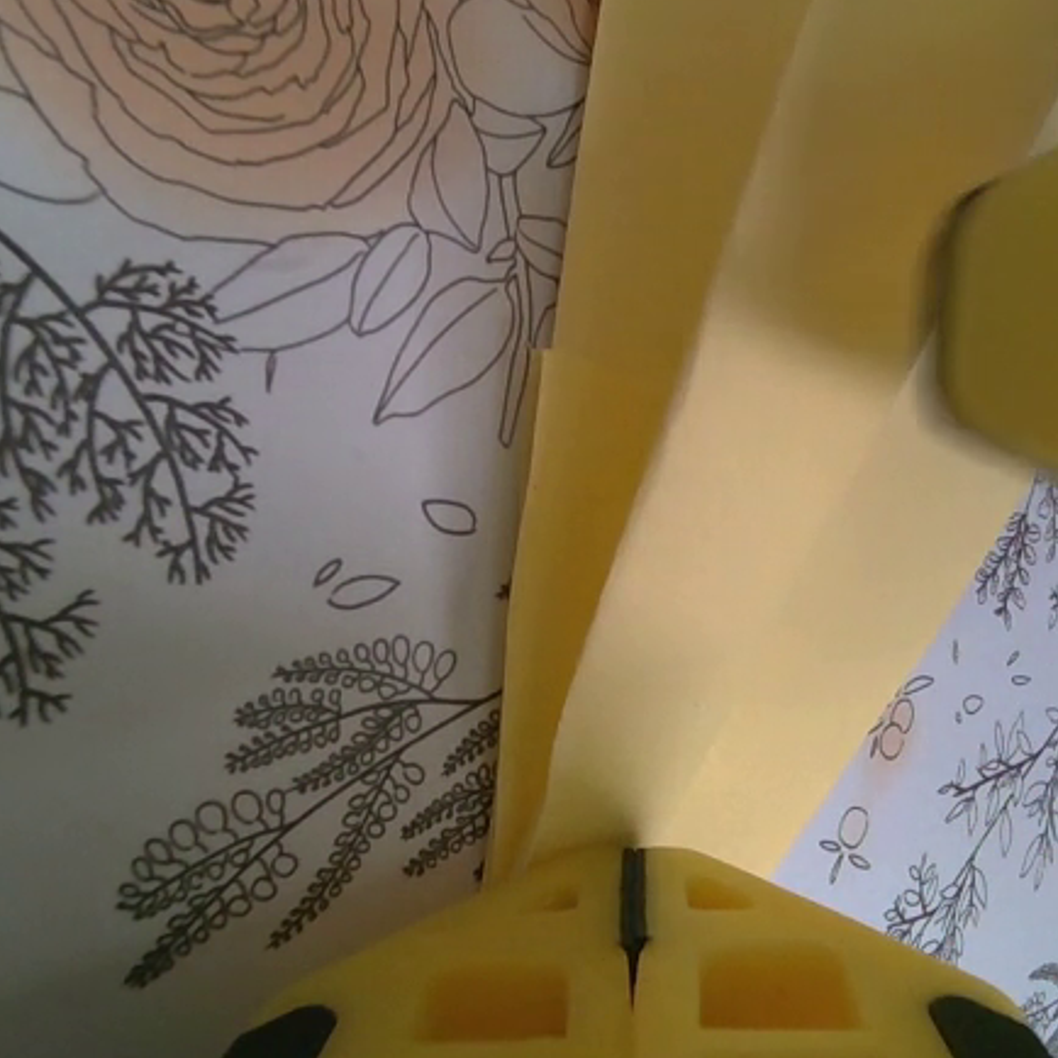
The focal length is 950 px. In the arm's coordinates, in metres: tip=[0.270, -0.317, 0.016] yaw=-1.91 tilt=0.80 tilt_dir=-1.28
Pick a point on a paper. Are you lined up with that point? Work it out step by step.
Paper: pixel (776, 449)
Going straight down, the gripper lands at: (605, 883)
Error right in the image ≈ 0.011 m
Error up in the image ≈ 0.043 m
Image right, in the arm's axes = (cos(yaw), sin(yaw)) = (cos(-1.91), sin(-1.91)) = (-0.333, -0.943)
Image up, in the arm's axes = (-sin(yaw), cos(yaw)) = (0.943, -0.333)
Move = error right × image right + error up × image up = 0.011 × (-0.333, -0.943) + 0.043 × (0.943, -0.333) = (0.037, -0.025) m
New position = tip + move = (0.270, -0.317) + (0.037, -0.025) = (0.307, -0.342) m
Distance to move = √(0.037² + (-0.025)²) = 0.045 m
Lined up (within 0.02 m)? 0.045 ≥ 0.02, so no
